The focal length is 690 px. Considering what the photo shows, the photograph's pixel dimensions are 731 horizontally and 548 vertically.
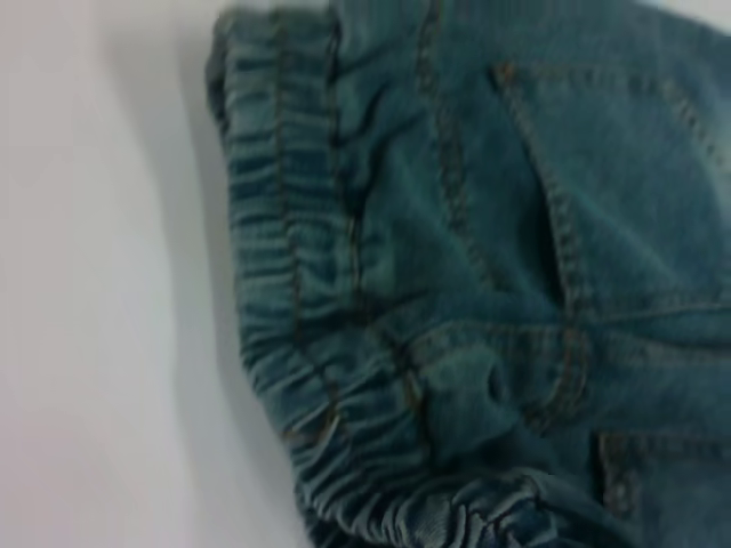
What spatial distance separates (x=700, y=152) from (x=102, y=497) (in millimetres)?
296

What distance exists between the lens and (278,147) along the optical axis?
22.9 centimetres

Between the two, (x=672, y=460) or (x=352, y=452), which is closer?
(x=352, y=452)

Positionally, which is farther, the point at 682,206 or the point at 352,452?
the point at 682,206

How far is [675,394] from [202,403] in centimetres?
17.7

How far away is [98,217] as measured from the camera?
0.216 metres

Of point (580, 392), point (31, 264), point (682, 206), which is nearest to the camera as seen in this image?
point (31, 264)

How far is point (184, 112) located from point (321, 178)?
0.052m

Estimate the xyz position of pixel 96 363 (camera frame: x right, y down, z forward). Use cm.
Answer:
(-7.6, 2.5, 20.3)

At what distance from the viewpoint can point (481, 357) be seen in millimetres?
235

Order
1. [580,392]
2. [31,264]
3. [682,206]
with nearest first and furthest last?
[31,264] → [580,392] → [682,206]

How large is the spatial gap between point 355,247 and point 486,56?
11.2 cm

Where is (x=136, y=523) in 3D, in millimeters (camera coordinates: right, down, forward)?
(-61, 69, 195)

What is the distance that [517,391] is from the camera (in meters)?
0.243

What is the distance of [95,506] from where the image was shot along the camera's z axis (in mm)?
192

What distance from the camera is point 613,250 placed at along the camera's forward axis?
28.8 centimetres

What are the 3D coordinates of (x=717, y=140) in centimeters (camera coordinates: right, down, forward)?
(17.4, -6.6, 34.0)

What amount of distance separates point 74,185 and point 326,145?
0.081 metres

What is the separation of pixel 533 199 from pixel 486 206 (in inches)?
0.96

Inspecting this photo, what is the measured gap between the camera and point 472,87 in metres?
0.283

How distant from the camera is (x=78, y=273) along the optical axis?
20.9cm

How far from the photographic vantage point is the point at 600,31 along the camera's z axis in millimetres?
325
